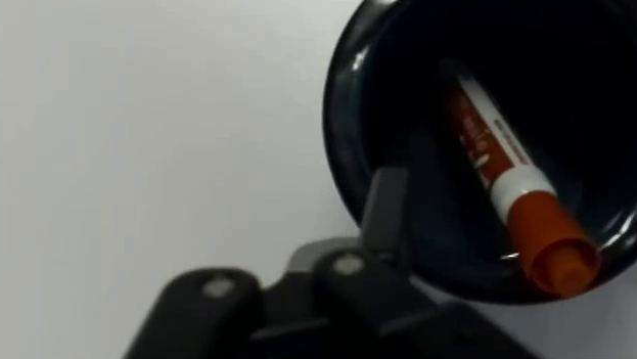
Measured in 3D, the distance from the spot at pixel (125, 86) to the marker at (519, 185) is seventeen centimetres.
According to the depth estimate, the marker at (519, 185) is twenty centimetres from the camera.
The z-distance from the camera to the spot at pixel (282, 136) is thirty centimetres.
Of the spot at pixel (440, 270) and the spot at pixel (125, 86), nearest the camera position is the spot at pixel (440, 270).
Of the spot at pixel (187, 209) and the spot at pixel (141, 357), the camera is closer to the spot at pixel (141, 357).
